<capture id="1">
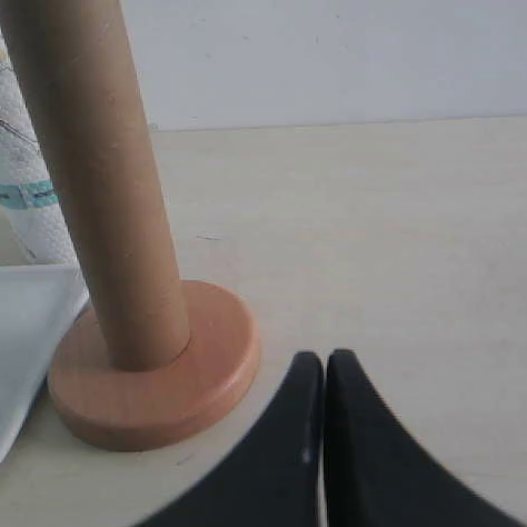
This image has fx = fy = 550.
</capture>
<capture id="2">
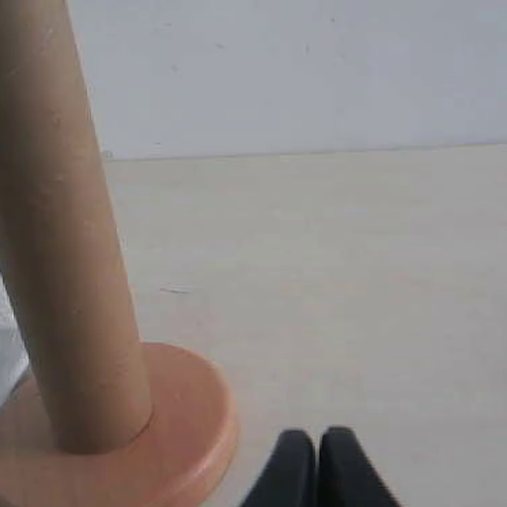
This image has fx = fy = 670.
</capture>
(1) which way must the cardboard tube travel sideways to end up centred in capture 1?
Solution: right
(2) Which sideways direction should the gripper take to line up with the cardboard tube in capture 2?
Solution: left
